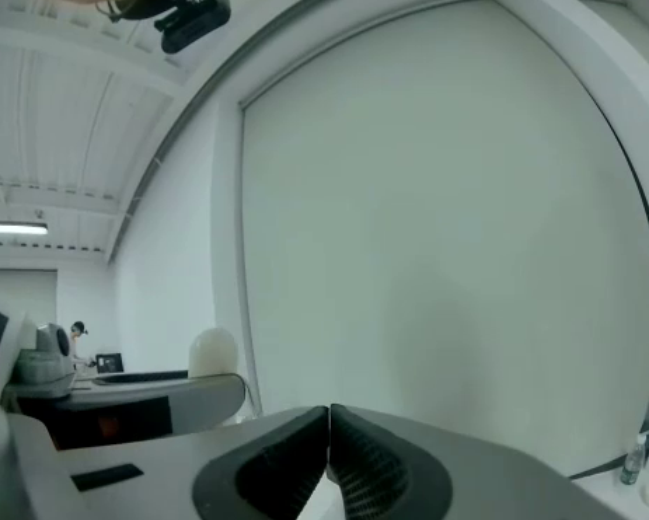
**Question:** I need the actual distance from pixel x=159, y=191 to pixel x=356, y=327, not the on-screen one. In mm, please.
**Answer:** The real-world distance between pixel x=159, y=191 and pixel x=356, y=327 is approximately 2132 millimeters.

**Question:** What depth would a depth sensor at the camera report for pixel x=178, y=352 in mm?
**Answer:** The depth of pixel x=178, y=352 is 1050 millimeters.

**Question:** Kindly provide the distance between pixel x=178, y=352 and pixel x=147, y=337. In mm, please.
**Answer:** The actual distance between pixel x=178, y=352 and pixel x=147, y=337 is close to 784 millimeters.

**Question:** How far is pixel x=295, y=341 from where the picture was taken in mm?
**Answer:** Along the camera's viewing axis, pixel x=295, y=341 is 843 millimeters out.

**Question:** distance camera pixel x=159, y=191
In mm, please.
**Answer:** The estimated depth of pixel x=159, y=191 from the camera is 1701 millimeters.

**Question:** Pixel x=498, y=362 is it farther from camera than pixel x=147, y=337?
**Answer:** no

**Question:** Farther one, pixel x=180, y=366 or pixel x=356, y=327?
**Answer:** Between pixel x=180, y=366 and pixel x=356, y=327, the more distant from the lens is pixel x=180, y=366.

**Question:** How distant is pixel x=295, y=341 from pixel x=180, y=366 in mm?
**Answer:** The actual distance between pixel x=180, y=366 and pixel x=295, y=341 is close to 833 millimeters.

